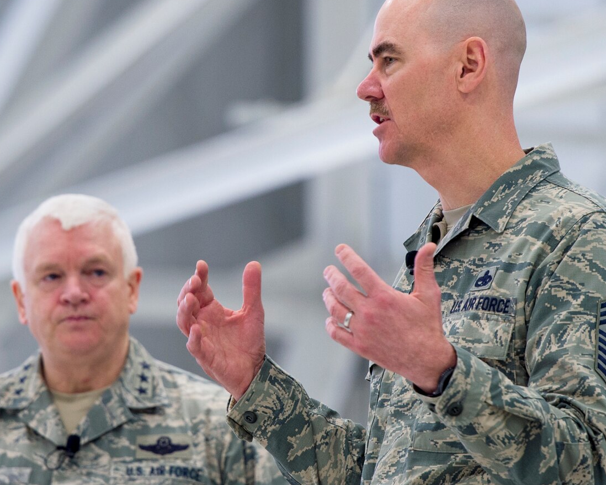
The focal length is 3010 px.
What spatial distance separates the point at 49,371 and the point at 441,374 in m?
3.22

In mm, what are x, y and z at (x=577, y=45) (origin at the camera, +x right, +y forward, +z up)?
(864, 9525, 622)

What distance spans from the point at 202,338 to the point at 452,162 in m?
0.48

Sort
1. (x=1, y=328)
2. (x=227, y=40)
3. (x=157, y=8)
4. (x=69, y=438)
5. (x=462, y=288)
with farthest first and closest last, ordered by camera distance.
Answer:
(x=227, y=40) > (x=1, y=328) > (x=157, y=8) > (x=69, y=438) > (x=462, y=288)

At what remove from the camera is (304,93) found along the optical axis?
74.1ft

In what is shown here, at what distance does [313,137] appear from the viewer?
11921 millimetres

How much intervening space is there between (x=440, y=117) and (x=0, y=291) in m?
12.4

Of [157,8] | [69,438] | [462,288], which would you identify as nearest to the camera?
[462,288]

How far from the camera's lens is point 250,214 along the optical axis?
22.7 metres

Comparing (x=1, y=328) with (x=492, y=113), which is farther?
(x=1, y=328)

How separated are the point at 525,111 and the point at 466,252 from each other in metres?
6.46

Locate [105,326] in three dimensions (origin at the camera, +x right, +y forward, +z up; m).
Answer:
(-0.43, 6.60, -0.18)

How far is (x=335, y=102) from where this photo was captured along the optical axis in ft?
40.3

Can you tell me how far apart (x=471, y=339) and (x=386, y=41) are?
0.56m

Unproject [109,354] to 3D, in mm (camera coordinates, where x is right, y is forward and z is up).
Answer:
(-432, 6705, -251)

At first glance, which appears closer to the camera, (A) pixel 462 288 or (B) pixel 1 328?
(A) pixel 462 288

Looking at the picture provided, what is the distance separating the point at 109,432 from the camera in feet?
21.6

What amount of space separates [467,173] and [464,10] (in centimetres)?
24

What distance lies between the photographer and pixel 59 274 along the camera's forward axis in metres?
6.65

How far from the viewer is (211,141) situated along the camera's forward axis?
22.5 m

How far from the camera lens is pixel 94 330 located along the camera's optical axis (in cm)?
657

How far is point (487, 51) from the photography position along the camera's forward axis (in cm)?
443

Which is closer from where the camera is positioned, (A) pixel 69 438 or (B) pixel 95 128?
(A) pixel 69 438
